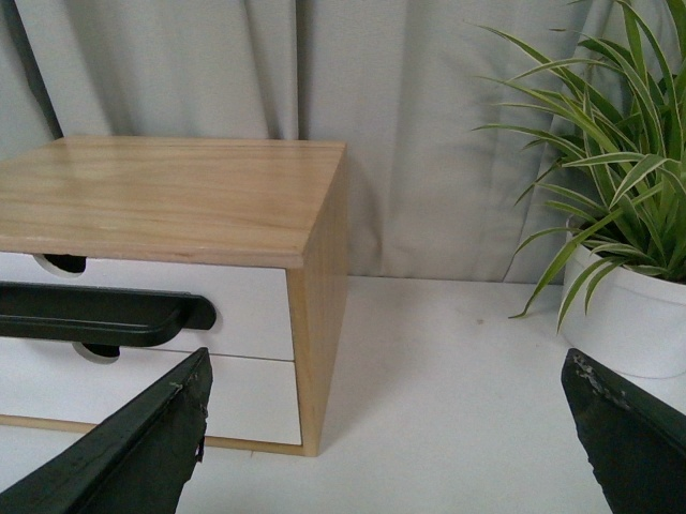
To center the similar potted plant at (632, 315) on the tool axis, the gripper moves 278 millimetres right and 186 millimetres down.
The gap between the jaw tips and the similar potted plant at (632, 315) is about 425 millimetres.
